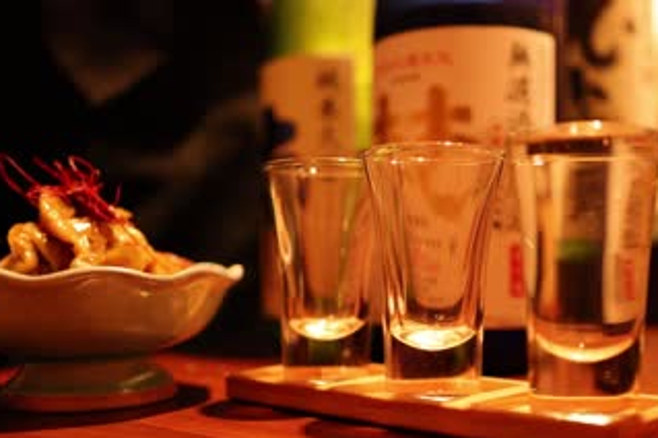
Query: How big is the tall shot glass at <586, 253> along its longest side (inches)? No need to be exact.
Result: 4 in
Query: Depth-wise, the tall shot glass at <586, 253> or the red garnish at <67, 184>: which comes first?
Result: the tall shot glass
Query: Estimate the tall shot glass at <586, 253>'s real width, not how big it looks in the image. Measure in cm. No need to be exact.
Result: 4 cm
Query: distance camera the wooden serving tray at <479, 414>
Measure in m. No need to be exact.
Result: 0.45 m
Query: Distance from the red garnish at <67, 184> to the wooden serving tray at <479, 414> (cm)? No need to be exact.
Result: 22 cm
